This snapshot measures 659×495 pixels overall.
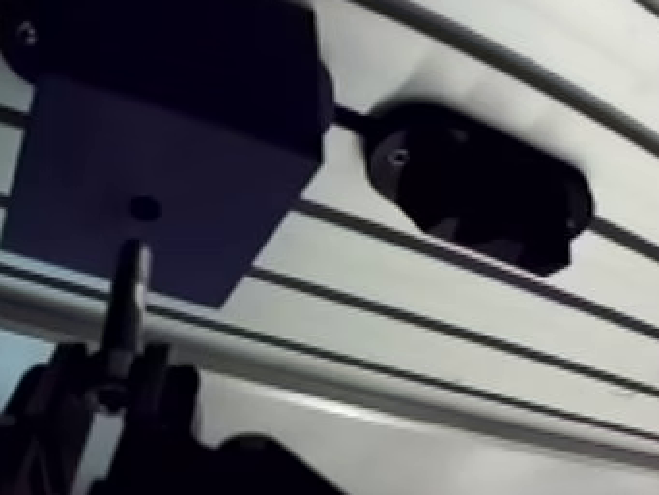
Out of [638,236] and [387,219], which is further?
[638,236]

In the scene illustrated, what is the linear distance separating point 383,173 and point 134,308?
128 mm

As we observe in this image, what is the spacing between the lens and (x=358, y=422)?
439 millimetres

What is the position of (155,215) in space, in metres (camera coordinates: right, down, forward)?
(-0.049, -0.009, 0.204)

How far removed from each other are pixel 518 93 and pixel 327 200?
90mm

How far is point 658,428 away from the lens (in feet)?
1.598

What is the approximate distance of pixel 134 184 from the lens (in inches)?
7.60

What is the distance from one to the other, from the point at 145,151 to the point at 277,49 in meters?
0.053

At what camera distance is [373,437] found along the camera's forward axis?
45.7 cm

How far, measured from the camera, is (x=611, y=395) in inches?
17.49

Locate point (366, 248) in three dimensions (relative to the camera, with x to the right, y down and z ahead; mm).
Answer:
(16, 0, 330)

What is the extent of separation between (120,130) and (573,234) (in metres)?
0.198

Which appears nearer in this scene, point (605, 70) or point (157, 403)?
point (157, 403)

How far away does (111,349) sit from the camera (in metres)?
0.167

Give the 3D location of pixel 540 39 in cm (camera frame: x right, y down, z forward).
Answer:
(7.3, -7.2, 24.1)

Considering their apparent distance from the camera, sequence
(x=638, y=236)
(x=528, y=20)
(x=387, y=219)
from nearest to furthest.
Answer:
(x=528, y=20) < (x=387, y=219) < (x=638, y=236)

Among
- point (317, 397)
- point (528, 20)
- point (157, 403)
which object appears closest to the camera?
point (157, 403)

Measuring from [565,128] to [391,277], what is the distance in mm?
112

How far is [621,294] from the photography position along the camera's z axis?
14.14 inches

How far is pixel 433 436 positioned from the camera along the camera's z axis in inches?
17.79

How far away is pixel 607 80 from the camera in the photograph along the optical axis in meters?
0.254

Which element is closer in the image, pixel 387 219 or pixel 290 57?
pixel 290 57

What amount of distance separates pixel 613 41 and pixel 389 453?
12.49 inches
